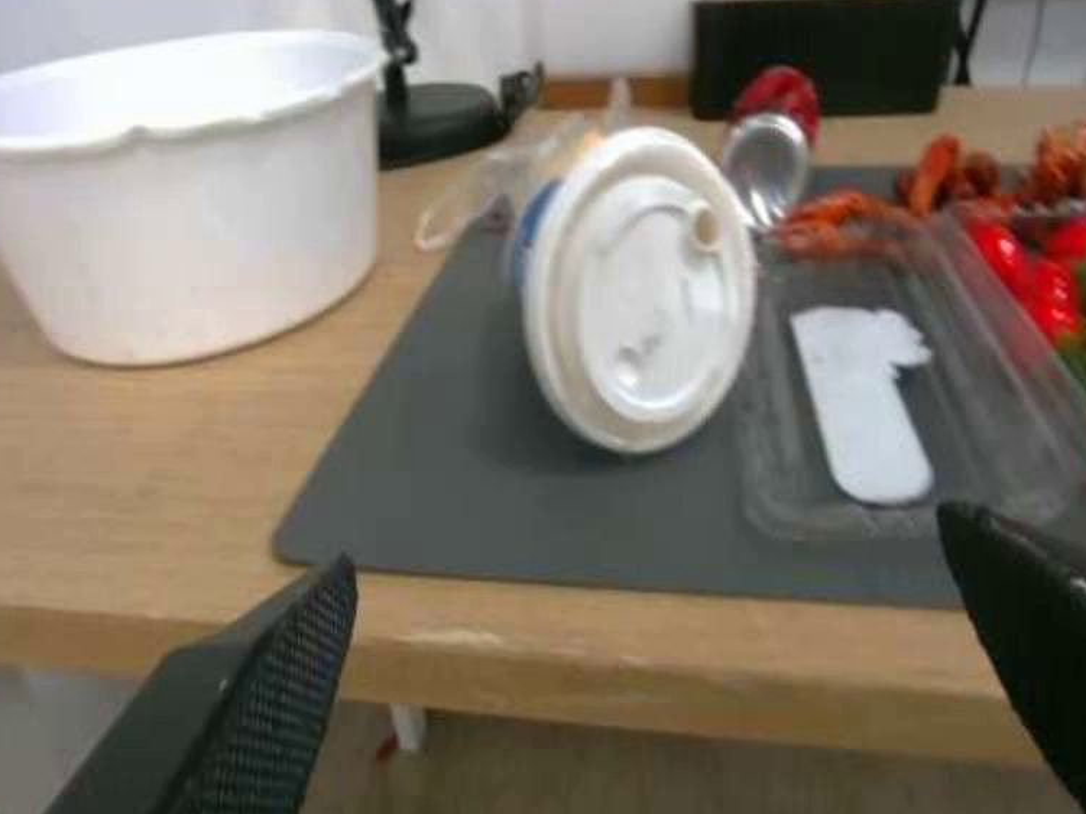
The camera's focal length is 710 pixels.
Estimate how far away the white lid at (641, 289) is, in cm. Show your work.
Physical span ≈ 8.8 cm
Opposite edges: (524, 289), (754, 289)
Apparent span = 754 - 524 = 230 px
Distance from the camera = focal length * physical span / apparent span = 710 * 8.8 / 230 = 27.2 cm
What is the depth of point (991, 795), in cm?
105.5
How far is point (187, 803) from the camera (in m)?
0.073
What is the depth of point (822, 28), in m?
0.618
